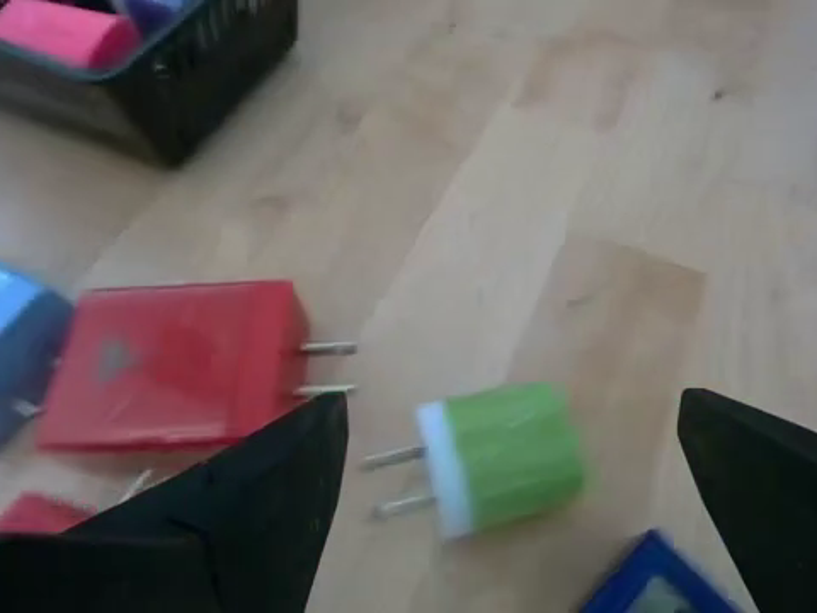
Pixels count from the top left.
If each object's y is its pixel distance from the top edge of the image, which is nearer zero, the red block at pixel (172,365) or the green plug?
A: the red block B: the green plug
A
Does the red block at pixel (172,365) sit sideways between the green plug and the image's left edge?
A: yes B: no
A
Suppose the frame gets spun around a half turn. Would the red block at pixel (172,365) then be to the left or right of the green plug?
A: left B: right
B
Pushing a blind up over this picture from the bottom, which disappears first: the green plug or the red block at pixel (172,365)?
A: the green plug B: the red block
A
